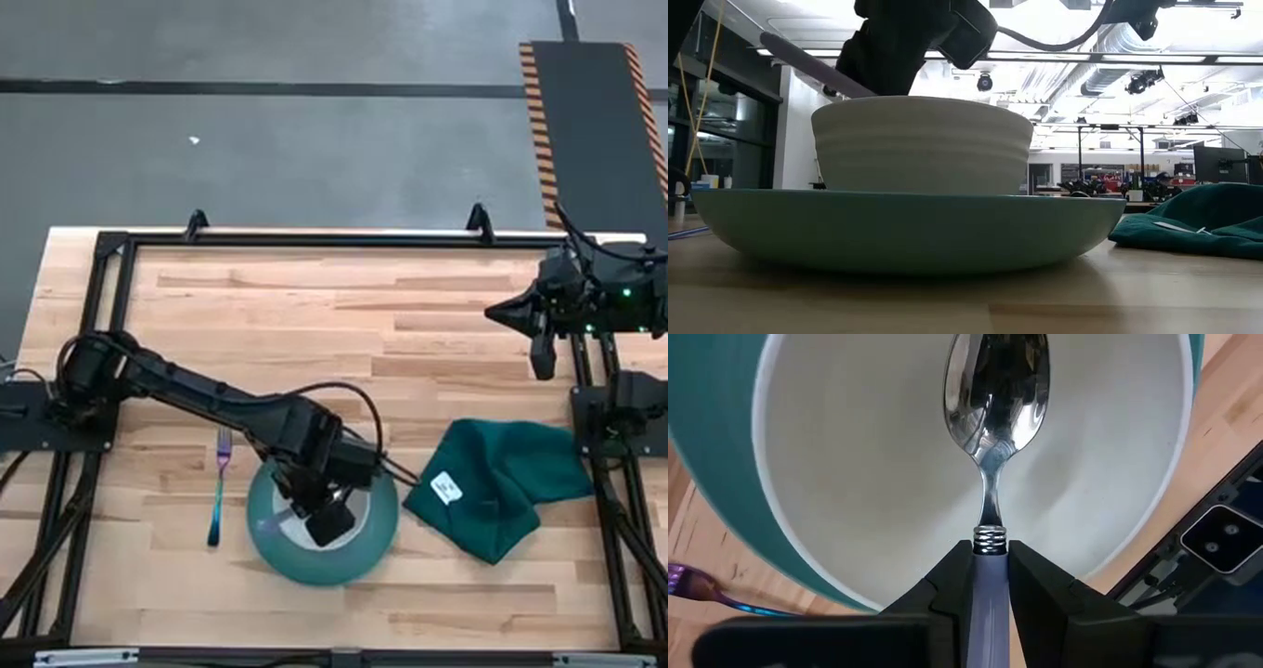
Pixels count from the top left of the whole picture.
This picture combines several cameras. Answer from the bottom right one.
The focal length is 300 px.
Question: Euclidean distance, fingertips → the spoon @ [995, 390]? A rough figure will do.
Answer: 0.06 m

